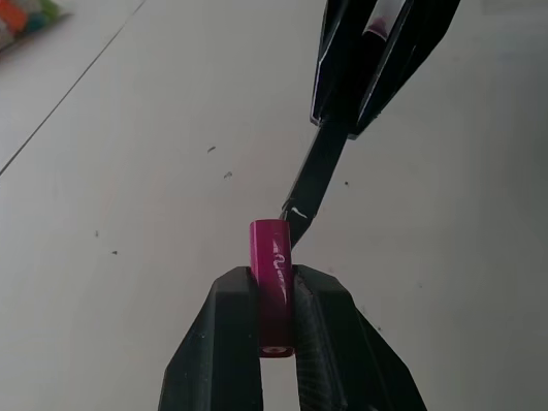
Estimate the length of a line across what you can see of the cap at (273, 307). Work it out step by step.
Real size ≈ 3.3 cm
Opposite edges: (268, 219), (277, 356)
Apparent size = √((277 − 268)² + (356 − 219)²) = 137 px
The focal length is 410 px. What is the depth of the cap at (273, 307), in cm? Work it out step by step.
Distance from the camera = focal length × real size ÷ apparent size = 410 × 3.3 ÷ 137 = 9.9 cm
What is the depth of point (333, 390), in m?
0.061
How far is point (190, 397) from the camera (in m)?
0.063
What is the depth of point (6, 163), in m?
0.265
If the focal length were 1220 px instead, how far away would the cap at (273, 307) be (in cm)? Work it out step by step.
Distance from the camera = focal length × real size ÷ apparent size = 1220 × 3.3 ÷ 137 = 29.4 cm
